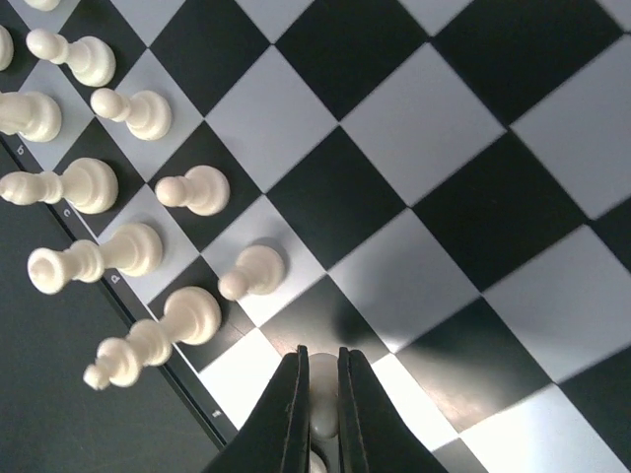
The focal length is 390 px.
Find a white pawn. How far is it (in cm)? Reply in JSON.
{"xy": [145, 110], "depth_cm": 11.9}
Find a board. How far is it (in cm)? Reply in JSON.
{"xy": [426, 152], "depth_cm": 10.6}
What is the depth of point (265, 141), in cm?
11.9
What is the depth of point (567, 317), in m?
0.102
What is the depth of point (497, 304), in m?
0.106
